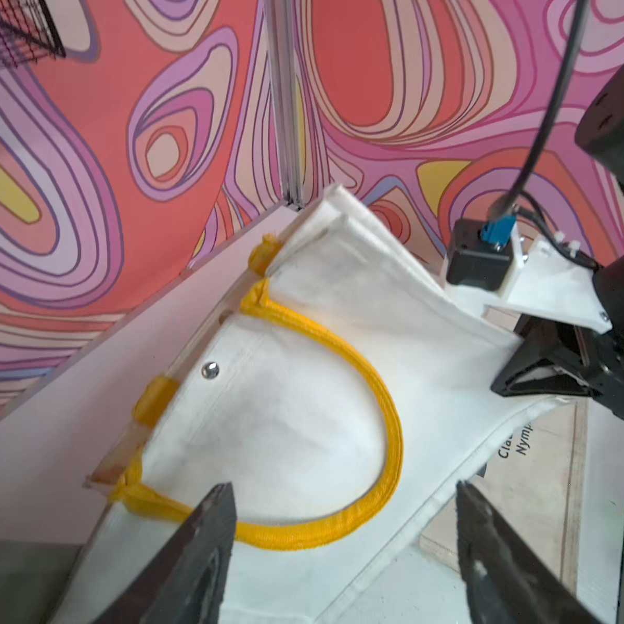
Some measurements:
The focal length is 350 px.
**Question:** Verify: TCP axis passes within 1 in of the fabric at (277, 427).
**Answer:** no

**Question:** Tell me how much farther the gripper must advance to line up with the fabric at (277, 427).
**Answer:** 9.1 cm

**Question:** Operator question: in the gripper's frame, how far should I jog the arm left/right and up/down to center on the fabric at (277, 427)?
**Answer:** 3.7 cm to the left, 6.4 cm down

